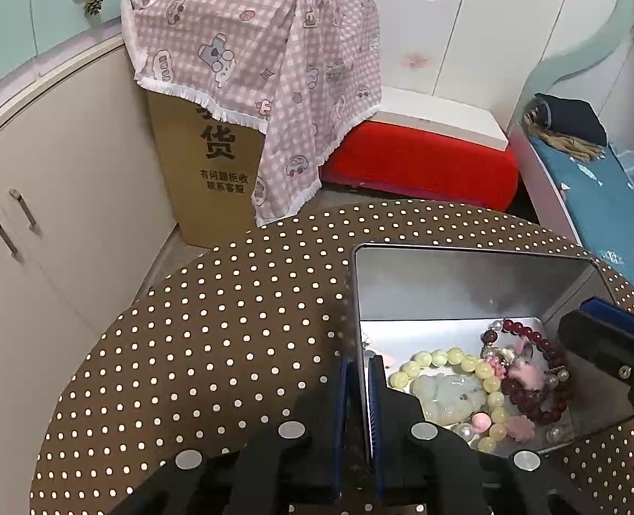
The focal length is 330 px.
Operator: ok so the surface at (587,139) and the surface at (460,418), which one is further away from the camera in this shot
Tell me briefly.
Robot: The surface at (587,139) is the more distant one.
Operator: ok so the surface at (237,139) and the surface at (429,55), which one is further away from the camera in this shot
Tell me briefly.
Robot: The surface at (429,55) is the more distant one.
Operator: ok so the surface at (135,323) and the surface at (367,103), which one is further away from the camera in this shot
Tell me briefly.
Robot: The surface at (367,103) is the more distant one.
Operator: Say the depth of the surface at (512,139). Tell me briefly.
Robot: Around 123.0 cm.
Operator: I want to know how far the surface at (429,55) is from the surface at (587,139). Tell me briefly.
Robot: Roughly 73.6 cm.
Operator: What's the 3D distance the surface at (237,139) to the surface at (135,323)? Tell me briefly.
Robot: About 72.6 cm, straight-line.
